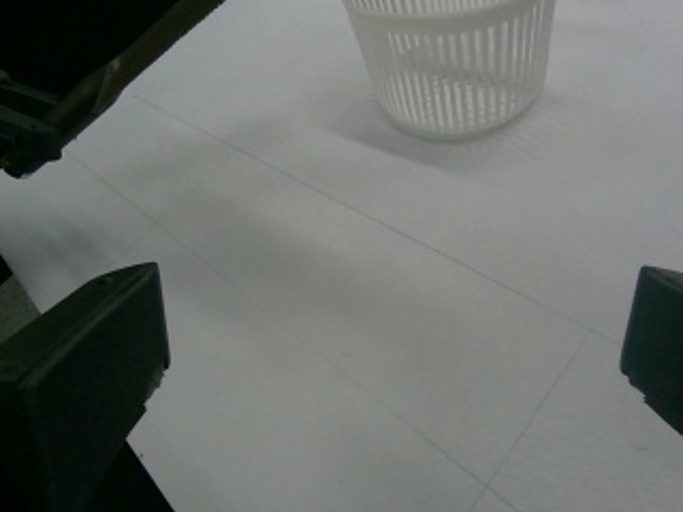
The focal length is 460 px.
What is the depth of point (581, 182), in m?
0.280
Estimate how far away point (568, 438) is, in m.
0.206
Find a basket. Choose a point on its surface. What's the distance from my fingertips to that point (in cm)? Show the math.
Where the fingertips would meet: at (385, 291), depth ≈ 11.2 cm
Basket: at (455, 52), depth ≈ 27.1 cm
Forward = object depth − fingertip depth = 27.1 − 11.2 = 15.9 cm
Right of the fingertips ≈ 5.4 cm
Down from the fingertips ≈ -12.9 cm
Straight-line distance = √(forward² + right² + down²) = √(15.9² + 5.4² + (-12.9)²) = 21.2 cm
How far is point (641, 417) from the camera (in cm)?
20.2
